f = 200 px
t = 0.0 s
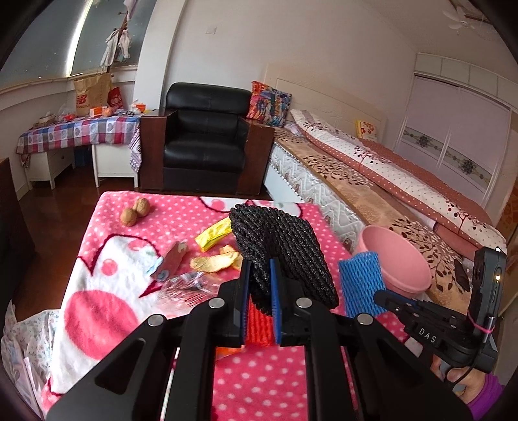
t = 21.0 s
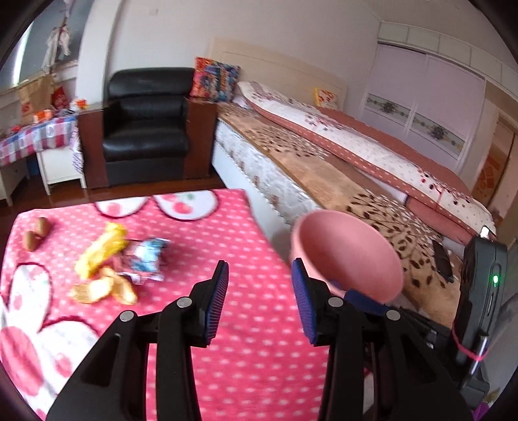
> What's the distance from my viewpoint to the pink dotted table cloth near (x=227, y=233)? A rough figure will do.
~0.33 m
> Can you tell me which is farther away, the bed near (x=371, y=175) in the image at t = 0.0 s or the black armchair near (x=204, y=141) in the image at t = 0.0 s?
the black armchair
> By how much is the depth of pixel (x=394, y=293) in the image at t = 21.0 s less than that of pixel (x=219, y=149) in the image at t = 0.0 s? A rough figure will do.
1.04 m
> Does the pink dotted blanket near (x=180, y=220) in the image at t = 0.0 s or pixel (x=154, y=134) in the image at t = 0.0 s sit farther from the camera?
pixel (x=154, y=134) in the image at t = 0.0 s
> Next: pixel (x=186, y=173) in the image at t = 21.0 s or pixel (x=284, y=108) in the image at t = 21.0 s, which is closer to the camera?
pixel (x=284, y=108) in the image at t = 21.0 s
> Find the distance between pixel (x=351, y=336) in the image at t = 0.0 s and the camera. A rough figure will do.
~0.06 m
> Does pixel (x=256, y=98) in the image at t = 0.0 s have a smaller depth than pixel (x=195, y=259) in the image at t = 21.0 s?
no
